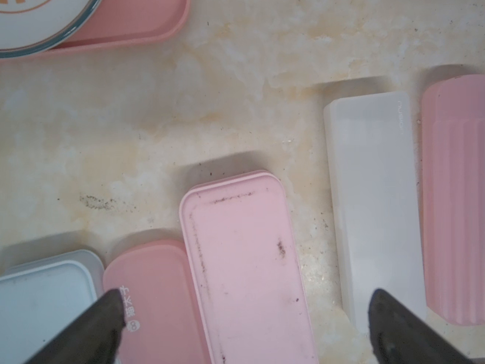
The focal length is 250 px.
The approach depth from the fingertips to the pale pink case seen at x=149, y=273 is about 8.4 centimeters.
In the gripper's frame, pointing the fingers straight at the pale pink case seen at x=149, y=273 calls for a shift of 7.5 centimeters to the left and 9.3 centimeters down.
